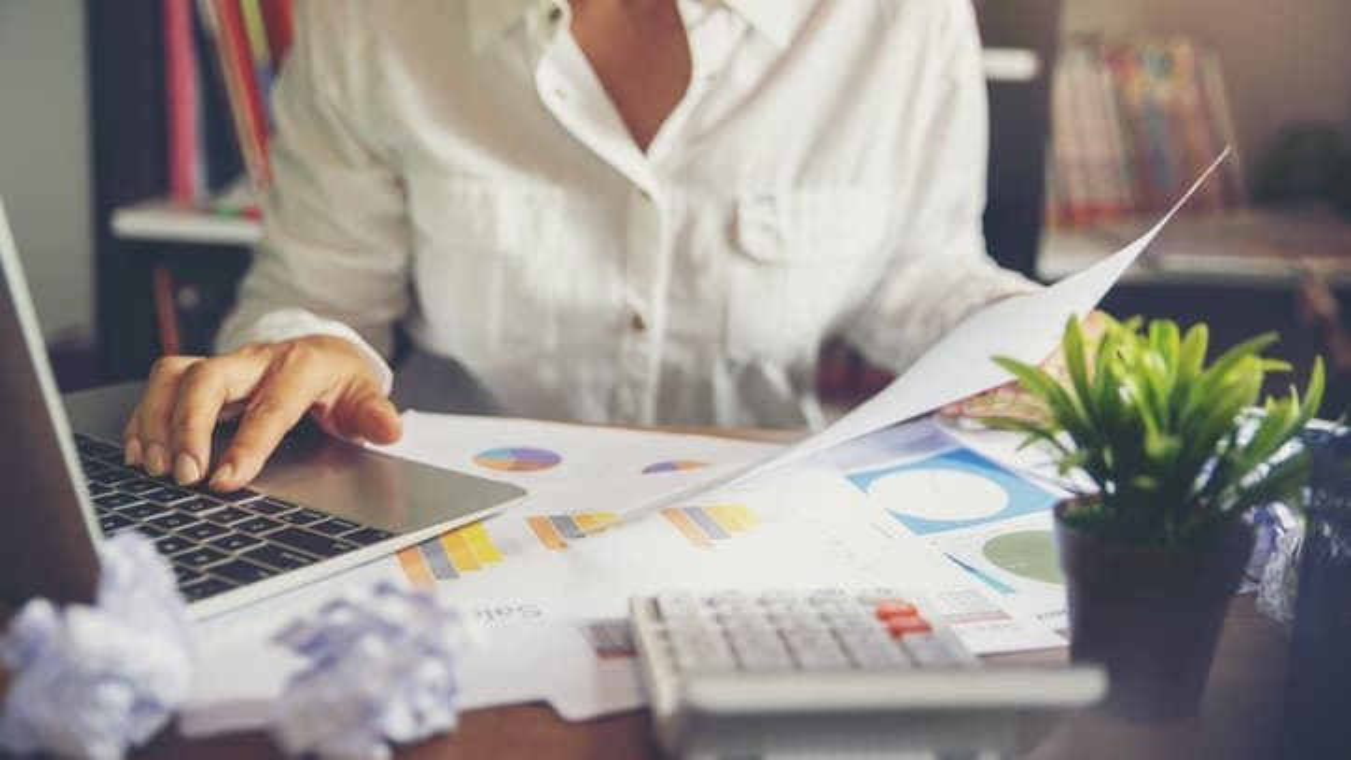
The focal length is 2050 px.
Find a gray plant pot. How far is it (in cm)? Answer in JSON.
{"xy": [1150, 615], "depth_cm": 76.1}
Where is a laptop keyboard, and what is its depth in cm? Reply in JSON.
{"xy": [213, 523], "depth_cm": 89.9}
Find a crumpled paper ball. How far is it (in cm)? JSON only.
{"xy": [1282, 579], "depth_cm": 86.0}
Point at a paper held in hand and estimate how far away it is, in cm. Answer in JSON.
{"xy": [961, 355], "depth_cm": 92.3}
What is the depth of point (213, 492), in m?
0.942
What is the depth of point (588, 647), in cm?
81.5
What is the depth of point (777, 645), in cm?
77.2
